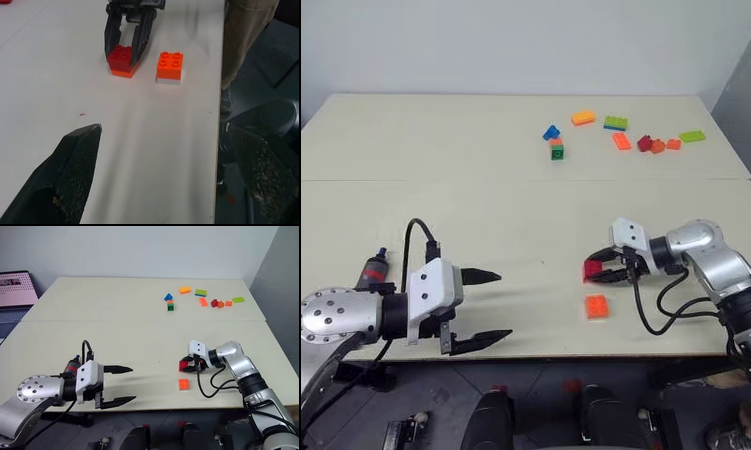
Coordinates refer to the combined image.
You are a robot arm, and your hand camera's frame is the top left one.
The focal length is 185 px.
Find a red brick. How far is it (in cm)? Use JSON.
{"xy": [120, 55], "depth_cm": 24.3}
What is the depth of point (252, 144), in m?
0.079
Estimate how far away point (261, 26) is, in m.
0.718
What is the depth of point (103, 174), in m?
0.186
